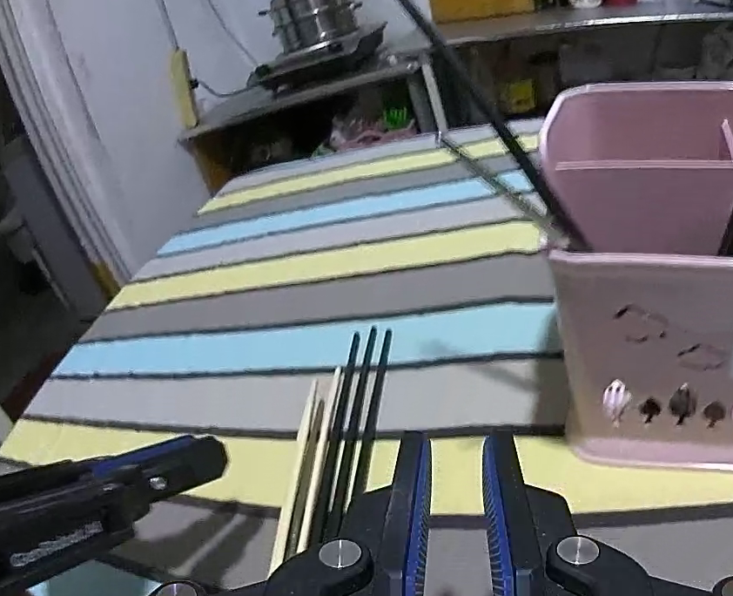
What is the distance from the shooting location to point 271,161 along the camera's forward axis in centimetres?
153.2

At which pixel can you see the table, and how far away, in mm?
[455, 405], 271 mm

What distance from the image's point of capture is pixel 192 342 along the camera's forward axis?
417 millimetres

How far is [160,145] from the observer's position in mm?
1370

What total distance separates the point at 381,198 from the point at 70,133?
41.44 inches

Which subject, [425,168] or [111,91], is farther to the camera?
[111,91]

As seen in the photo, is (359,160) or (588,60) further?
(588,60)

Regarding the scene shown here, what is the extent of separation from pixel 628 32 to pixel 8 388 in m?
2.827

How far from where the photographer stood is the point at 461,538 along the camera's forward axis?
20.8cm

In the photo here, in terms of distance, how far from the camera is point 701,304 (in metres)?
0.147

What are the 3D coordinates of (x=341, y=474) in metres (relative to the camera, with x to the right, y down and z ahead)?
(-0.014, 0.088, 0.260)

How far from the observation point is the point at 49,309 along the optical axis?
259.3cm

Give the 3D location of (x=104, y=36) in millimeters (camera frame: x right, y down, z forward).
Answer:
(-709, -674, 1163)

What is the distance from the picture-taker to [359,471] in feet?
0.845

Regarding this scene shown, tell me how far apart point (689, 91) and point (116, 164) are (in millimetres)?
1357

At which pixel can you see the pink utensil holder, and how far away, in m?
(726, 341), 0.150 m

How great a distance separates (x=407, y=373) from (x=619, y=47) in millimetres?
1411

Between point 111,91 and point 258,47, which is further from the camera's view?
point 258,47

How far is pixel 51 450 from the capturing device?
36.4 cm
